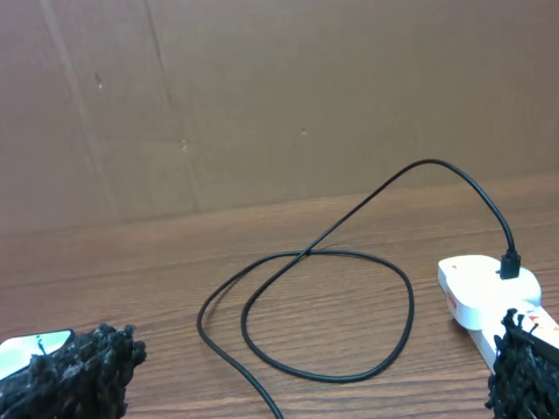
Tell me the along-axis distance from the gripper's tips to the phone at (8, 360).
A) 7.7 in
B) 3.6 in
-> A) 7.7 in
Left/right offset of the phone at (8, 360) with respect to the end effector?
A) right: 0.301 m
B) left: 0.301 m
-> B) left: 0.301 m
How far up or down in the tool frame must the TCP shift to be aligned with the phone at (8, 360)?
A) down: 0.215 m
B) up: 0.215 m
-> A) down: 0.215 m
